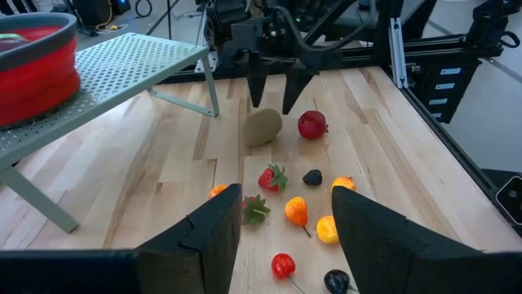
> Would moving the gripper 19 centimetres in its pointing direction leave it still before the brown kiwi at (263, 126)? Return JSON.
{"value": true}
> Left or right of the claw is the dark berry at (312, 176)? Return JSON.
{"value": "right"}
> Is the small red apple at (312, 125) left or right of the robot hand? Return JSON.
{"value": "right"}
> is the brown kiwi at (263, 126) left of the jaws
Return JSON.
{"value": true}
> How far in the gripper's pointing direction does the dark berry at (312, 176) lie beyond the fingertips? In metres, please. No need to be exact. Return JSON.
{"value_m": 0.23}
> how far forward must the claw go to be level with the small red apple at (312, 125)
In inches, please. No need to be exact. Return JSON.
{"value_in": 12}
